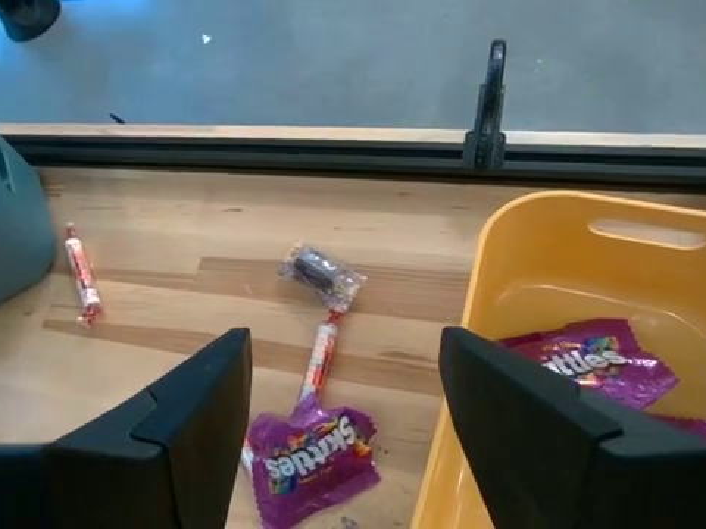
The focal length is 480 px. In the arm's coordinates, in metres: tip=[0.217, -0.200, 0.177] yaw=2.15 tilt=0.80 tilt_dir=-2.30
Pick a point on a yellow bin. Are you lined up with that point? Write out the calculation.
Yellow bin: at (608, 294)
Spot straight below the gripper: (410, 422)
Error right in the image ≈ 0.116 m
Error up in the image ≈ 0.066 m
Image right, in the arm's axes = (cos(yaw), sin(yaw)) = (cos(2.15), sin(2.15)) = (-0.547, 0.837)
Image up, in the arm's axes = (-sin(yaw), cos(yaw)) = (-0.837, -0.547)
Move = error right · image right + error up · image up = 0.116 · (-0.547, 0.837) + 0.066 · (-0.837, -0.547) = (-0.119, 0.061) m
New position = tip + move = (0.217, -0.200) + (-0.119, 0.061) = (0.098, -0.139) m
Length of the move = √((-0.119)² + 0.061²) = 0.134 m
Lined up (within 0.02 m)? 0.134 ≥ 0.02, so no
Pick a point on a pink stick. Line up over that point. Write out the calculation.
Pink stick: at (83, 272)
Spot straight below the gripper: (410, 422)
Error right in the image ≈ -0.233 m
Error up in the image ≈ 0.110 m
Image right, in the arm's axes = (cos(yaw), sin(yaw)) = (cos(2.15), sin(2.15)) = (-0.547, 0.837)
Image up, in the arm's axes = (-sin(yaw), cos(yaw)) = (-0.837, -0.547)
Move = error right · image right + error up · image up = -0.233 · (-0.547, 0.837) + 0.110 · (-0.837, -0.547) = (0.035, -0.255) m
New position = tip + move = (0.217, -0.200) + (0.035, -0.255) = (0.252, -0.455) m
Length of the move = √(0.035² + (-0.255)²) = 0.257 m
Lined up before moving (within 0.02 m)? 0.257 ≥ 0.02, so no
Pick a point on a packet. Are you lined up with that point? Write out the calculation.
Packet: at (314, 453)
Spot straight below the gripper: (410, 422)
Error right in the image ≈ -0.051 m
Error up in the image ≈ -0.017 m
Image right, in the arm's axes = (cos(yaw), sin(yaw)) = (cos(2.15), sin(2.15)) = (-0.547, 0.837)
Image up, in the arm's axes = (-sin(yaw), cos(yaw)) = (-0.837, -0.547)
Move = error right · image right + error up · image up = -0.051 · (-0.547, 0.837) + (-0.017) · (-0.837, -0.547) = (0.042, -0.033) m
New position = tip + move = (0.217, -0.200) + (0.042, -0.033) = (0.259, -0.233) m
Length of the move = √(0.042² + (-0.033)²) = 0.053 m
Lined up (within 0.02 m)? 0.053 ≥ 0.02, so no
